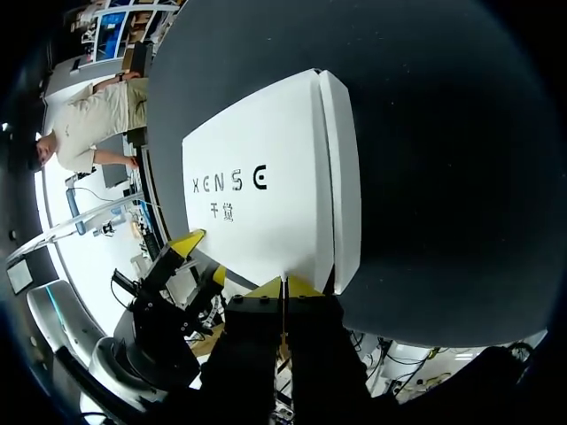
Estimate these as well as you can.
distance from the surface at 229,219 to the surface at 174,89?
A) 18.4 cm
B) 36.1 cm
B)
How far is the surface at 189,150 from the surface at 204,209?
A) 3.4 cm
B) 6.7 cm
B)
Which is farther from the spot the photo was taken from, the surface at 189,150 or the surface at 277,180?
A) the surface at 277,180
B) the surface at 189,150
B)
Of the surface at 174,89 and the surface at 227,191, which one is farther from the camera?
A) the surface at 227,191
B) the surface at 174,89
B)
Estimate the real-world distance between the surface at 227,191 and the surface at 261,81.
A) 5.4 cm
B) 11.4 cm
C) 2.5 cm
B)
